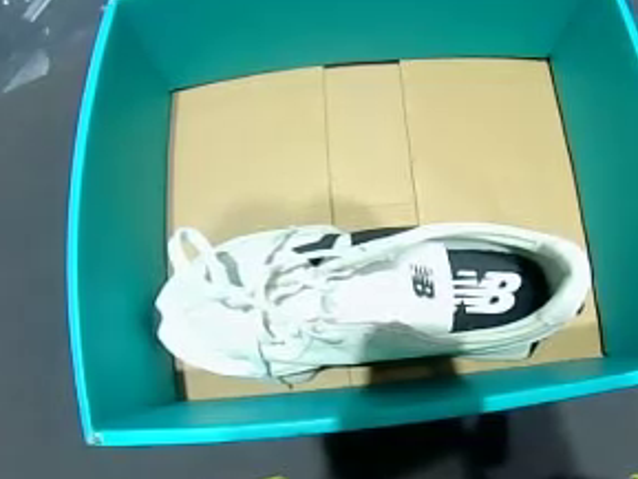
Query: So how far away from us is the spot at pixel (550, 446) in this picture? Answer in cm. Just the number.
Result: 31.7
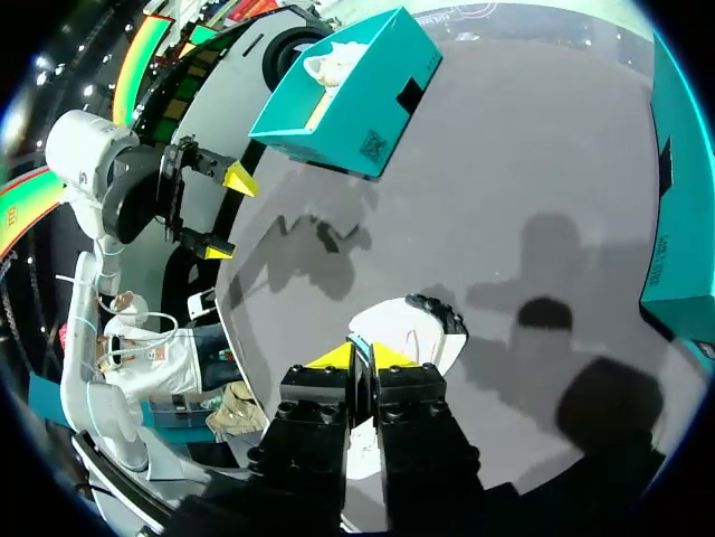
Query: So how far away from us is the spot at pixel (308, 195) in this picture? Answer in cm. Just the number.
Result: 48.6
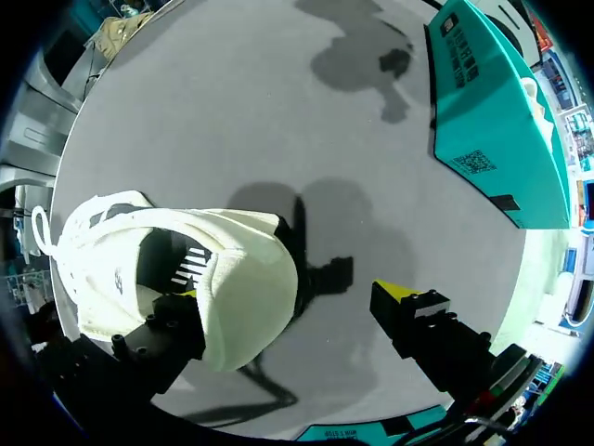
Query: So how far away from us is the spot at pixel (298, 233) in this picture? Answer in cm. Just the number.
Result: 17.1
